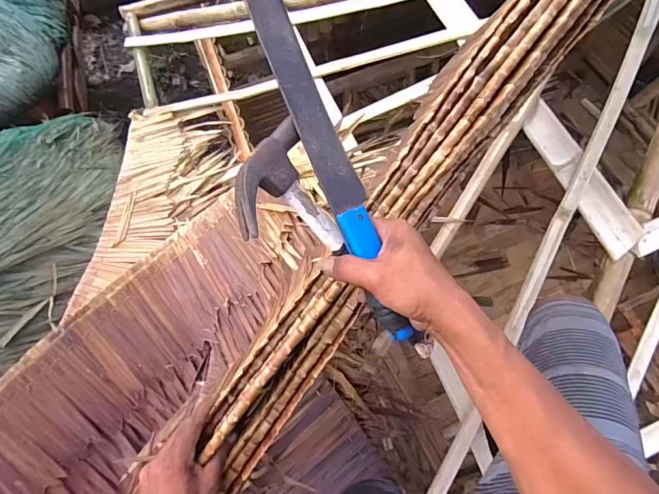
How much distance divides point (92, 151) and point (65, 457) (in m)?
1.192

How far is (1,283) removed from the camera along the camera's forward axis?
1.370 meters

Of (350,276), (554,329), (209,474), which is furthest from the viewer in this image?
(554,329)

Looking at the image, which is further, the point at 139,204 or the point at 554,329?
the point at 139,204

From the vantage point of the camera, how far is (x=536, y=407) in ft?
0.988

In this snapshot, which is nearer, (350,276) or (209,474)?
(350,276)

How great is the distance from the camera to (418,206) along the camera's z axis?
0.446 meters

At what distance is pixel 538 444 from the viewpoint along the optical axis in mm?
300

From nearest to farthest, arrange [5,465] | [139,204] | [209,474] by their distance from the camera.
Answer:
1. [209,474]
2. [5,465]
3. [139,204]

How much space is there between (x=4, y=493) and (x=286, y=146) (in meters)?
1.332

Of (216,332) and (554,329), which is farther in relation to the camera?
(216,332)

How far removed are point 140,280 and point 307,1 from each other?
1.193 metres

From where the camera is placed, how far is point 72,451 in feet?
3.987

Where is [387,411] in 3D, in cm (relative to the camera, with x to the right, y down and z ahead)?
(14.4, 40.1, 103.2)

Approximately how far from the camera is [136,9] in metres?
2.121

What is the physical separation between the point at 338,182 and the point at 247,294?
0.919 meters

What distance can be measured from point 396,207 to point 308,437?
0.889 metres

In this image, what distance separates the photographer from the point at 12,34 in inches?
81.86

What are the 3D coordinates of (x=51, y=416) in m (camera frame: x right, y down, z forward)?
(-0.783, 0.475, 1.219)

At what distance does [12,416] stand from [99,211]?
76.2cm

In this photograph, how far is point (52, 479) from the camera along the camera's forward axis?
117.0cm

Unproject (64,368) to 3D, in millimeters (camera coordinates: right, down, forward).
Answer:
(-779, 352, 1263)

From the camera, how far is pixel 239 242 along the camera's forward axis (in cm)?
125.5
